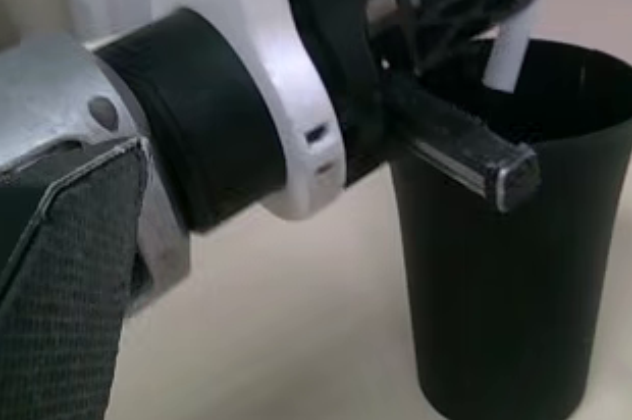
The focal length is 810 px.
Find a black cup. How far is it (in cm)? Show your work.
Location: (524, 317)
Opposite edges: (401, 210), (605, 257)
Size in the image = sqrt((605 - 401)**2 + (257 - 210)**2) = 209 px
Real size ~ 6.3 cm
Distance = focal length * real size / size in the image = 810 * 6.3 / 209 = 24.4 cm
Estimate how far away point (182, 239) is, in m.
0.161
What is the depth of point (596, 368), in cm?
29.1
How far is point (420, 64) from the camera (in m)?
0.192
